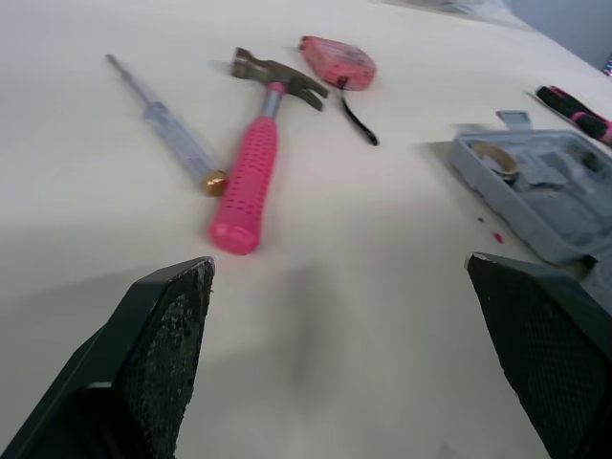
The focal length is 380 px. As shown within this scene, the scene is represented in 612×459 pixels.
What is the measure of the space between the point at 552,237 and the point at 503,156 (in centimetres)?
8.6

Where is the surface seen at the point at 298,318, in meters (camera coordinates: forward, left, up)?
(0.148, 0.004, -0.035)

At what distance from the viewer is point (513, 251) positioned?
0.229 meters

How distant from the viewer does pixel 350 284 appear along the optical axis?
0.549 ft

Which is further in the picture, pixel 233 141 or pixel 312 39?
pixel 312 39

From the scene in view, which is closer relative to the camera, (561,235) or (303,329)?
(303,329)

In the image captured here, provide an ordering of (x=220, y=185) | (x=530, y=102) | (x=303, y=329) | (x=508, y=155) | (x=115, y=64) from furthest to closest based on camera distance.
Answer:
(x=530, y=102) > (x=508, y=155) > (x=115, y=64) > (x=220, y=185) > (x=303, y=329)

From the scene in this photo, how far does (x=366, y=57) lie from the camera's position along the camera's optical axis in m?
0.332

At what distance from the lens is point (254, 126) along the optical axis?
0.207m

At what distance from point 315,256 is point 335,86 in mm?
187

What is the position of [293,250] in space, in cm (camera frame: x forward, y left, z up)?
(17.1, 0.7, -0.9)

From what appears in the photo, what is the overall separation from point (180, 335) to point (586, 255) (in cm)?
24.4

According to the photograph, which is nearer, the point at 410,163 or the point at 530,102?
the point at 410,163

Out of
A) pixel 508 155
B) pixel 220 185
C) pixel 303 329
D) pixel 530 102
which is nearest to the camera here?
pixel 303 329

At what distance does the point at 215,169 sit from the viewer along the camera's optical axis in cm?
18.4

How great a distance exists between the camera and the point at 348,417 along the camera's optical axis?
0.126m

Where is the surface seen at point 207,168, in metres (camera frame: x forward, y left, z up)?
(0.183, 0.049, 0.030)

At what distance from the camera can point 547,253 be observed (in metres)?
0.226

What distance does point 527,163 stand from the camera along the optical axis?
0.980 ft

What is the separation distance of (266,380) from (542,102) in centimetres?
52.7

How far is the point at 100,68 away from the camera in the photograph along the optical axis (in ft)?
0.717

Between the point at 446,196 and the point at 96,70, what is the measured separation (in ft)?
0.746
